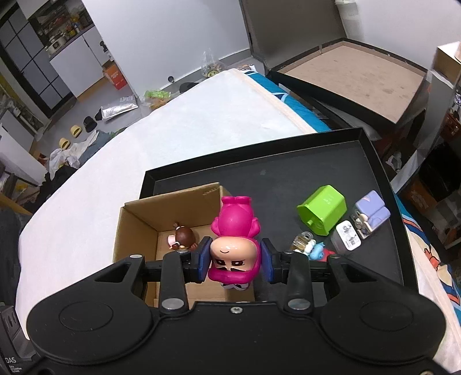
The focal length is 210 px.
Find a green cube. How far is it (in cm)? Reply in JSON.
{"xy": [322, 213], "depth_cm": 25.2}
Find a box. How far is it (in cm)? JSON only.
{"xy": [179, 208], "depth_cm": 27.7}
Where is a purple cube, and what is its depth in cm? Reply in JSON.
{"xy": [373, 213], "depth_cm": 24.0}
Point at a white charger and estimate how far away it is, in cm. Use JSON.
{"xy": [345, 237], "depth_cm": 23.4}
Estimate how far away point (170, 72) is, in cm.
128.4
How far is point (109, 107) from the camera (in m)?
1.37
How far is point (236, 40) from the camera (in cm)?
130.2
